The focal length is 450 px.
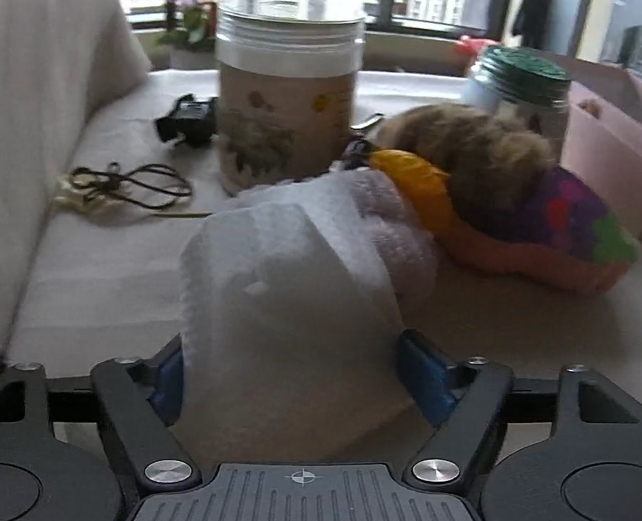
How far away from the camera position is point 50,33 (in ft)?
0.65

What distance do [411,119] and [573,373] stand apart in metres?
0.15

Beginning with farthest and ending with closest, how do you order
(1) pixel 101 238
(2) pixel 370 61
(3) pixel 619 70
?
(2) pixel 370 61, (3) pixel 619 70, (1) pixel 101 238

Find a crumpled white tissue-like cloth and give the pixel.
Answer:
(293, 278)

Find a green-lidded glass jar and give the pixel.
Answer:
(524, 96)

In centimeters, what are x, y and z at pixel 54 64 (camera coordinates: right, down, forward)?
(-15.3, -11.2, 21.2)

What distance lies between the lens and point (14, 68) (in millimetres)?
162

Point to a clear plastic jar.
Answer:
(291, 90)

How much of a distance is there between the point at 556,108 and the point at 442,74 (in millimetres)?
2292

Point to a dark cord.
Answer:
(111, 184)

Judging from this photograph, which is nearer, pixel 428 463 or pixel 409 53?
pixel 428 463

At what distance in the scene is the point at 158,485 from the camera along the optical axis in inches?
2.30

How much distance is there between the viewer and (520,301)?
21.4 cm

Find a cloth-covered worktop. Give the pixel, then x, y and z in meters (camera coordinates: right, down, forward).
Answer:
(105, 267), at (-0.101, 0.004, 0.197)

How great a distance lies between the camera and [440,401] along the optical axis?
0.10 meters

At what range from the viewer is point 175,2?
1.53 meters

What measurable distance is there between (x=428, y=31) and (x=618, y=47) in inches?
42.03

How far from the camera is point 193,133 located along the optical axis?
0.28 m

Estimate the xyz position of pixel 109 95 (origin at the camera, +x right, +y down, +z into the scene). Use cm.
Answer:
(-17.1, -13.3, 32.3)

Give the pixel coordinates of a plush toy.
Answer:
[524,206]

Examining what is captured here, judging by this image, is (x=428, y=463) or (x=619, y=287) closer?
(x=428, y=463)

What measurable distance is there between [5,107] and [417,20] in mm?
2506

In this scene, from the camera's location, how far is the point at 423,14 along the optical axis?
7.229 ft
